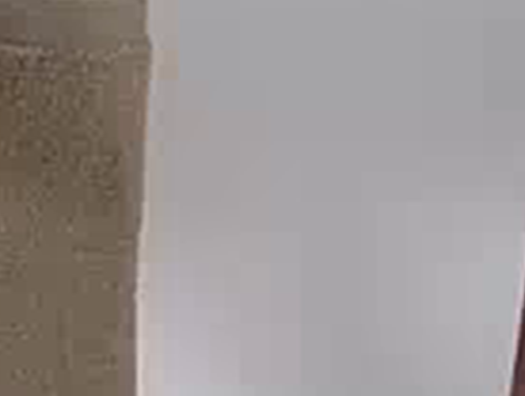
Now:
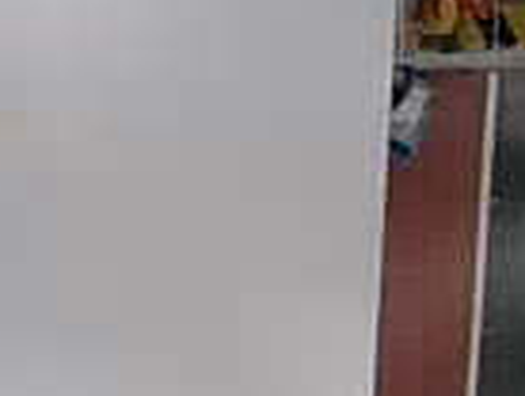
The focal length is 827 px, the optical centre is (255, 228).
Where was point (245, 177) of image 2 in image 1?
[428, 15]
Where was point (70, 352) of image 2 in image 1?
[261, 180]
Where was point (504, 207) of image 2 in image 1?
out of view
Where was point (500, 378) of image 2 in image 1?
out of view
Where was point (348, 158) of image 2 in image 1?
out of view
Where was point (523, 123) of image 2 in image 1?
out of view
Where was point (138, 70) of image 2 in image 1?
out of view
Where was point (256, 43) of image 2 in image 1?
out of view
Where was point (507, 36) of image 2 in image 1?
out of view
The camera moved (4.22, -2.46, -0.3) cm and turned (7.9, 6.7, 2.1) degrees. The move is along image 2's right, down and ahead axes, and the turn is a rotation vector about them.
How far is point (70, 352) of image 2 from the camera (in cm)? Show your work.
Same point in image 1: (261, 180)
Lens distortion: small
With the camera's turn undone = (261, 180) rotated by (-7.9, -6.7, -2.1) degrees = (164, 296)
Disparity in x = 164 - 70 = 94 px
Pixels from centre = 164 - 255 = -91 px
Depth = (focal length * move right - pixels from centre * move ahead) / disparity = (827 * 4.22 - (-91) * (-0.3)) / 94 = (3489.94 - 27.3) / 94 = 3462.64 / 94 = 36.8 cm
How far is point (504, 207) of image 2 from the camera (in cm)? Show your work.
Same point in image 1: out of view, so can't triangulate
Depth: about 333.7 cm
